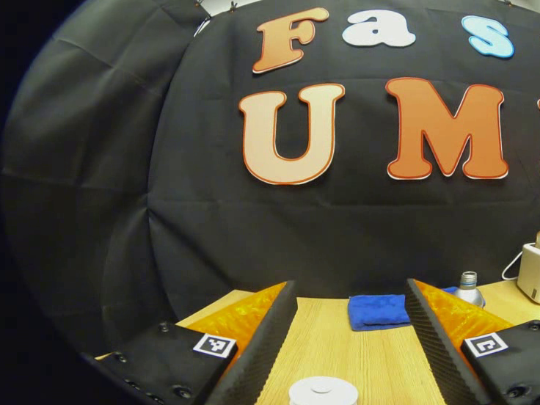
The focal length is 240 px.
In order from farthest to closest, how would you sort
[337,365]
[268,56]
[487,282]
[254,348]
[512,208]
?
[268,56] → [487,282] → [512,208] → [337,365] → [254,348]

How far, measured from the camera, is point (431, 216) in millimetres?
504

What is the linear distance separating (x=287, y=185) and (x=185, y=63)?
2.298 ft

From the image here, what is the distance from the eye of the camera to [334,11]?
0.550m

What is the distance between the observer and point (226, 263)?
0.743 m

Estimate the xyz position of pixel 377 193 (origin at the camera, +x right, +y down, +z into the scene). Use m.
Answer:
(0.276, -0.026, 0.561)

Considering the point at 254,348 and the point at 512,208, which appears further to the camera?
the point at 512,208

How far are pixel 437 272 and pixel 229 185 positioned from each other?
2.246 ft

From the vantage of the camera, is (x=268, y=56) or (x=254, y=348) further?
(x=268, y=56)

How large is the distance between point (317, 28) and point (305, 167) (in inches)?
21.89

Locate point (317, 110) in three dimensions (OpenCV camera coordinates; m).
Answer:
(0.119, -0.291, 0.598)

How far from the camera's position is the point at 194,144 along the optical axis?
73.9 centimetres

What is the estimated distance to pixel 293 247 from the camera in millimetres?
667

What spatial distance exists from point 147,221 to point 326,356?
2.273 feet

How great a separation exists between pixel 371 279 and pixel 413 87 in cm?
63.3

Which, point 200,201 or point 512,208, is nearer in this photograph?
point 512,208

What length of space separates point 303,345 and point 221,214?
47.9 cm

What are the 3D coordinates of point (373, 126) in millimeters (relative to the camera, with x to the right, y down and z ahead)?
(265, -231, 546)

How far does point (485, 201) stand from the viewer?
0.422 meters

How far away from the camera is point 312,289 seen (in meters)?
0.662

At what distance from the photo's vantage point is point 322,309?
1.966 feet

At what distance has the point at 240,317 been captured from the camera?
10.9 centimetres

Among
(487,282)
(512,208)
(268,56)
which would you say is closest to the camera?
(512,208)
